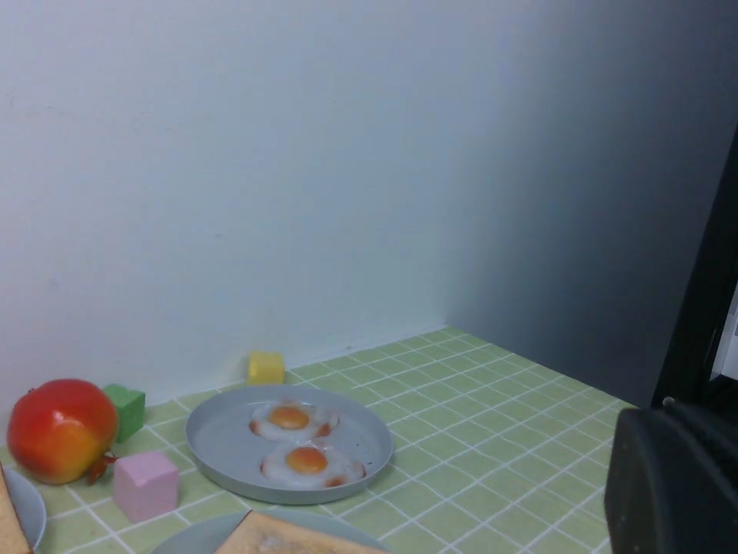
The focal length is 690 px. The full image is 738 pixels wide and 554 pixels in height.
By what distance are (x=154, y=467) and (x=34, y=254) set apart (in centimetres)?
20.0

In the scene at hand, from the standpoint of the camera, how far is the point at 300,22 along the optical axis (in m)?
0.698

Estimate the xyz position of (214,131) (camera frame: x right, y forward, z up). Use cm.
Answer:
(-14.5, 66.5, 13.8)

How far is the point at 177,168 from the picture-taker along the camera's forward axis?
648 mm

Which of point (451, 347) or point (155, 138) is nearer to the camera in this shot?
point (155, 138)

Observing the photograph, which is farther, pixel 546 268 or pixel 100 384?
pixel 546 268

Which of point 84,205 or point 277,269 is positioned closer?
point 84,205

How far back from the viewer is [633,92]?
124.1 cm

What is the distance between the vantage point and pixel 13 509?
1.459ft

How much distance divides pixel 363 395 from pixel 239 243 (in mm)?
237

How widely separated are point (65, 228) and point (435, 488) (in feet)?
1.317

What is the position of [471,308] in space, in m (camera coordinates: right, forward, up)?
(0.160, 1.076, -0.050)

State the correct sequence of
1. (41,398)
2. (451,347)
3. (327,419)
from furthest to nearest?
(451,347), (327,419), (41,398)

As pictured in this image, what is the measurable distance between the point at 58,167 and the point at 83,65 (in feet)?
0.275

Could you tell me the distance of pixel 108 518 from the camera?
53.5cm

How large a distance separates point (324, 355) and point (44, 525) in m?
0.415

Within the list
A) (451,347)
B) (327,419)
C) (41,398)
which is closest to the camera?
(41,398)

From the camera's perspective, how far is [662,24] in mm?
1246

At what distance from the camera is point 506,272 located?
3.665ft

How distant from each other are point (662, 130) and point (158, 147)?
110.0 cm

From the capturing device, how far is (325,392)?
2.446 feet

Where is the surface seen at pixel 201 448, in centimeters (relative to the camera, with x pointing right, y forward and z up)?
(-15.4, 64.4, -15.8)

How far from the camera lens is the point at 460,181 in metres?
0.960
